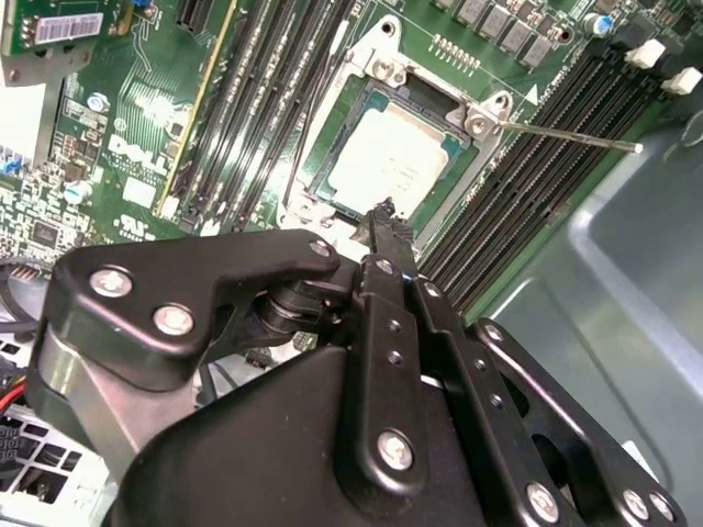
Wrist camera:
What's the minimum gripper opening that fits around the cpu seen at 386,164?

4.2 centimeters.

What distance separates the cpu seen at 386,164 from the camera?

18.8 centimeters.

